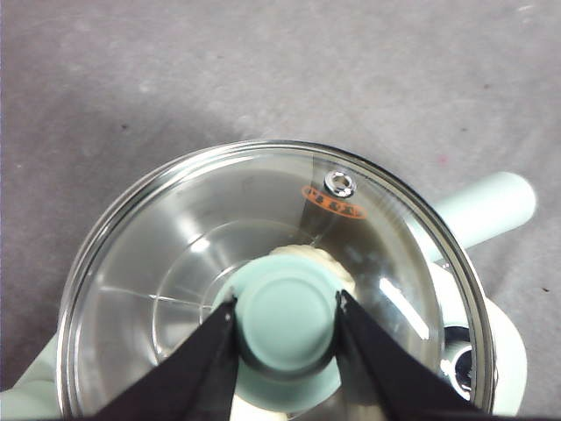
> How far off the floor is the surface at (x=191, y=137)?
Relative to the floor, the height of the surface at (x=191, y=137) is 0.0 centimetres.
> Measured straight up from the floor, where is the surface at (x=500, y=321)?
The surface at (x=500, y=321) is 5.5 centimetres above the floor.
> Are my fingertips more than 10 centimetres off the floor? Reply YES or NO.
YES.
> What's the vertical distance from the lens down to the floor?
The lens's height over the floor is 31.1 centimetres.
